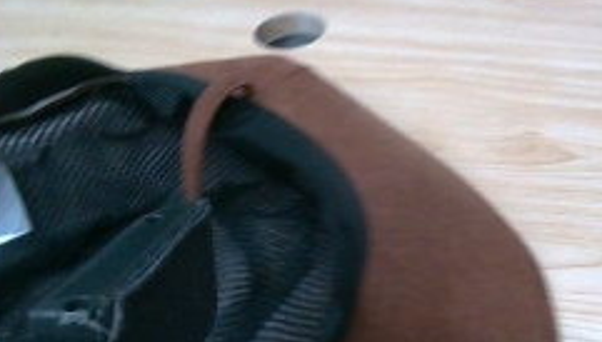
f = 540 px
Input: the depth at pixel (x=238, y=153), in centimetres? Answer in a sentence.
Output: The distance from the camera to pixel (x=238, y=153) is 24.9 cm.
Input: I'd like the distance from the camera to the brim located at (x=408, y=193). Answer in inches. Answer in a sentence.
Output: In camera coordinates, the brim located at (x=408, y=193) has a depth of 9.8 in.
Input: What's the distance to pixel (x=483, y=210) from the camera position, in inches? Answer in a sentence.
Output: Measured from the camera, pixel (x=483, y=210) is 9.5 in away.
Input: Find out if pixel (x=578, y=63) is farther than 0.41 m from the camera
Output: no
